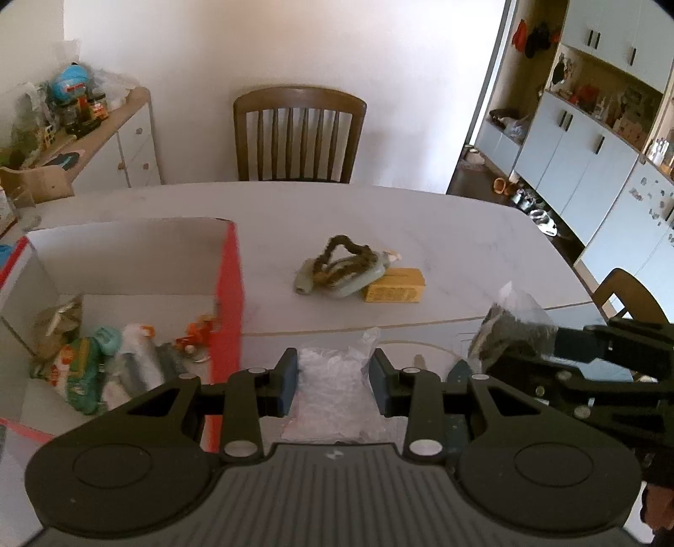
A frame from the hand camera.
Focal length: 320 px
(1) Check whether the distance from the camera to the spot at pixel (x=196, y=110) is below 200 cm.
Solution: yes
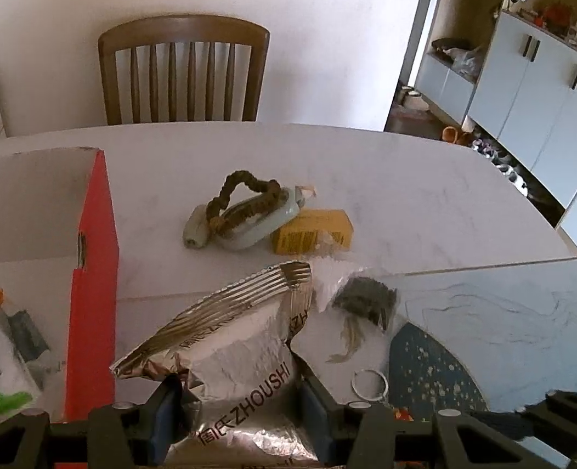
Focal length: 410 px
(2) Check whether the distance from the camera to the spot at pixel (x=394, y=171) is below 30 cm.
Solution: no
